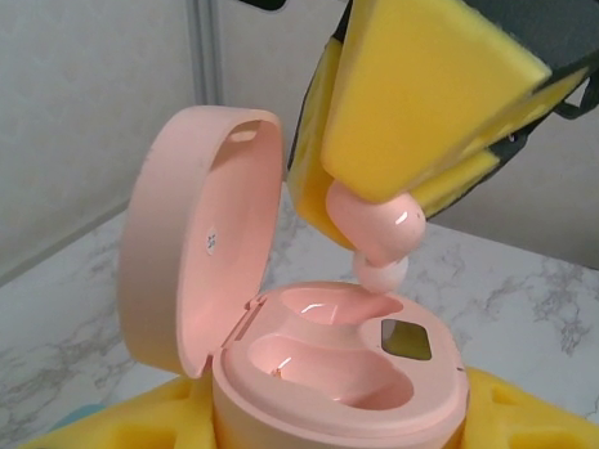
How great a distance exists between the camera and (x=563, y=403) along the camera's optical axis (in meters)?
0.46

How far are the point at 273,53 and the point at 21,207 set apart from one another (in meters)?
0.42

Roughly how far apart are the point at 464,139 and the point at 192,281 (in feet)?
0.17

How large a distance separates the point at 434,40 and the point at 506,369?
0.48m

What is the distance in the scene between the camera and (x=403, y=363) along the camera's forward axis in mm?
76

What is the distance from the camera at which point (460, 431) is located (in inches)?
2.61

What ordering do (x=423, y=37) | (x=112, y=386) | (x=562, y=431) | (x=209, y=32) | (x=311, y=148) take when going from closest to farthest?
(x=562, y=431) < (x=423, y=37) < (x=311, y=148) < (x=112, y=386) < (x=209, y=32)

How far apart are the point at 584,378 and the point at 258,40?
652mm

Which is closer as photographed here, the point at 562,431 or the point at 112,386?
the point at 562,431

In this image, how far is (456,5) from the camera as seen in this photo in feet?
0.28

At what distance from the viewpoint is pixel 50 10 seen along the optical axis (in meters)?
0.59

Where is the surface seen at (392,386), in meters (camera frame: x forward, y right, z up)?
(0.073, 0.014, -0.024)

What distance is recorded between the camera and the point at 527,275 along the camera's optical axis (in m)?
0.62

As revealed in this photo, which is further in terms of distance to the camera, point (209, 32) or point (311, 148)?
point (209, 32)

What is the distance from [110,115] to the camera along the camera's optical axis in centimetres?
71.6

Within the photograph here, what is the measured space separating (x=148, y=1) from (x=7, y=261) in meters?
0.39

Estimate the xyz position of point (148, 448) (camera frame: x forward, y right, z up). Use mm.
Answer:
(67, -20, -30)

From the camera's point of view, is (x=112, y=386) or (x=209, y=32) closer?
(x=112, y=386)

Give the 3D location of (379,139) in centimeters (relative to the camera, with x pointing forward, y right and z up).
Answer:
(8.9, 1.4, 1.5)

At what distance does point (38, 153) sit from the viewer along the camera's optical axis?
63.1 centimetres

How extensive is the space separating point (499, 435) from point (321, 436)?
0.02m

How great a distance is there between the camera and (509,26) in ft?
0.28

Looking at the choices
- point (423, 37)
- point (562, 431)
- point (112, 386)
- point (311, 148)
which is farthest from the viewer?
point (112, 386)
